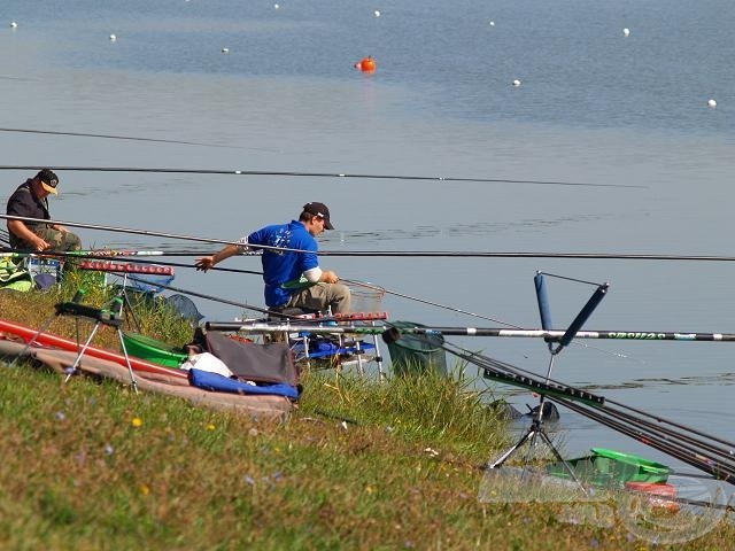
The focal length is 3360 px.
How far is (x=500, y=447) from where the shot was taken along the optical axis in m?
20.8

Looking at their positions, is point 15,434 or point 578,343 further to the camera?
point 578,343

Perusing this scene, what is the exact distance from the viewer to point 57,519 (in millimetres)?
10203

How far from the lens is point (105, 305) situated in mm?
21547

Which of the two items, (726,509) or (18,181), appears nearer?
(726,509)

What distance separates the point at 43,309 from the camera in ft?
76.2

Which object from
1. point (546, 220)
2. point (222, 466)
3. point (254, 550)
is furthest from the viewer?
point (546, 220)

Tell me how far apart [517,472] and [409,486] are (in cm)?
149

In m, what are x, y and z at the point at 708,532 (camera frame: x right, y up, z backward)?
(1.65, -1.24, -16.27)

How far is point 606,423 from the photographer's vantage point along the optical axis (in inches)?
604

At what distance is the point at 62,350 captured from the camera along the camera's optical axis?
1631 cm

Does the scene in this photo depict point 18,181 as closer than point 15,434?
No

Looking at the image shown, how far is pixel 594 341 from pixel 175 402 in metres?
17.2

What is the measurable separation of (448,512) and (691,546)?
233cm

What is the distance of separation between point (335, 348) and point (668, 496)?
21.7 ft

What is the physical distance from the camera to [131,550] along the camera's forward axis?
387 inches

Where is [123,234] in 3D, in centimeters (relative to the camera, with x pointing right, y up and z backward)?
(-285, 48, -3919)

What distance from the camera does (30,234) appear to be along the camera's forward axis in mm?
26469

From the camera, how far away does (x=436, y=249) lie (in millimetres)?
39531

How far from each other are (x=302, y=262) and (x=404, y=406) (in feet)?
9.67

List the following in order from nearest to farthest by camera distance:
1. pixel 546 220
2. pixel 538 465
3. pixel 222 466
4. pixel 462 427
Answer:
pixel 222 466 → pixel 538 465 → pixel 462 427 → pixel 546 220

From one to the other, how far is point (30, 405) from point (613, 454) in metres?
7.64

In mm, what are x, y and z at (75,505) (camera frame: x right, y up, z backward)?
(-908, -715, -10437)
